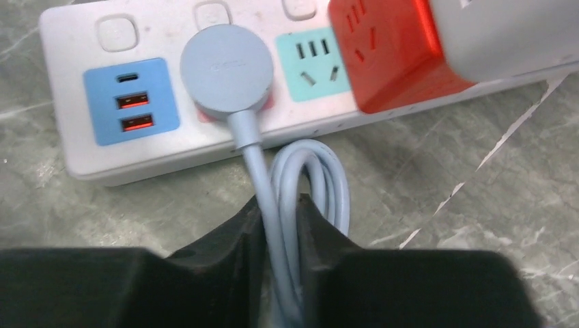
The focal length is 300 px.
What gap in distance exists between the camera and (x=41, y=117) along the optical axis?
0.148 metres

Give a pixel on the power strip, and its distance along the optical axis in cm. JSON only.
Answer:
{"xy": [65, 31], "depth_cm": 12.4}

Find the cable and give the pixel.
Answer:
(254, 164)

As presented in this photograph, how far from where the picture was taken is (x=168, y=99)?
126 mm

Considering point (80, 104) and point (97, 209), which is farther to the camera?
point (97, 209)

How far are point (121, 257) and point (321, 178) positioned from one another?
0.122 m

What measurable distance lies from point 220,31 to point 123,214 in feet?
0.327

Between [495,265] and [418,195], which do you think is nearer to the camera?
[495,265]

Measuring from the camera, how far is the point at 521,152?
7.22 inches

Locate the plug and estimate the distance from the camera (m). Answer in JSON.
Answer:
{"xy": [227, 74], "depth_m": 0.114}

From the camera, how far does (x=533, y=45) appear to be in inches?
2.67

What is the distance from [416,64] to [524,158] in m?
0.142

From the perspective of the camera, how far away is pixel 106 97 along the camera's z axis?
12.2 cm

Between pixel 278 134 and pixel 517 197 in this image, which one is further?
pixel 517 197

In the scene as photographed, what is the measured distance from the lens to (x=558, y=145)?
0.188 meters

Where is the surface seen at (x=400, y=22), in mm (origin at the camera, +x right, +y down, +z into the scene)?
(33, -44, 93)

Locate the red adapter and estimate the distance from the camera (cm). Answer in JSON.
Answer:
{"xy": [389, 62], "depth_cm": 10.4}

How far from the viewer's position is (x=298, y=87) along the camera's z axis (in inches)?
5.31

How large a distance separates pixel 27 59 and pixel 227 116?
0.396 feet

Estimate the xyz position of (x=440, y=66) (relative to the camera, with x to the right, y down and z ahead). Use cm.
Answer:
(4.4, -2.9, 8.9)

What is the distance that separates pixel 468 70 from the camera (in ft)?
0.260
